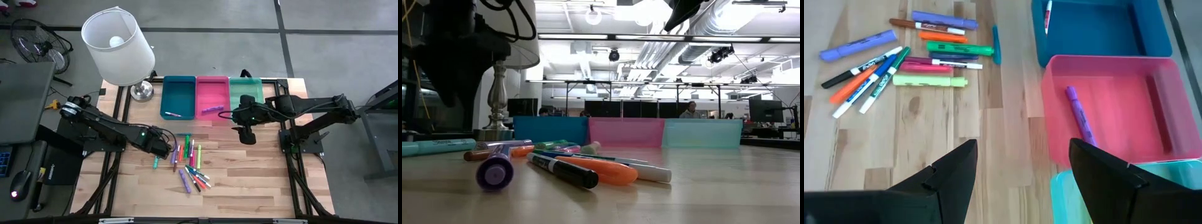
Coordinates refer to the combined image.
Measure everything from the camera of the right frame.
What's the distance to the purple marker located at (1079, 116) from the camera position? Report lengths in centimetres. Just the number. 37.1
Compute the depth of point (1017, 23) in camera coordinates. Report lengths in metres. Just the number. 0.420
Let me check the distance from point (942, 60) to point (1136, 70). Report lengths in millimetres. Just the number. 384
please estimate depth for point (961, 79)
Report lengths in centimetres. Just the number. 35.3
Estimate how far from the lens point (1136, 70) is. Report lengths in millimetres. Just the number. 406
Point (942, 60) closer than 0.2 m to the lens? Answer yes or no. No.
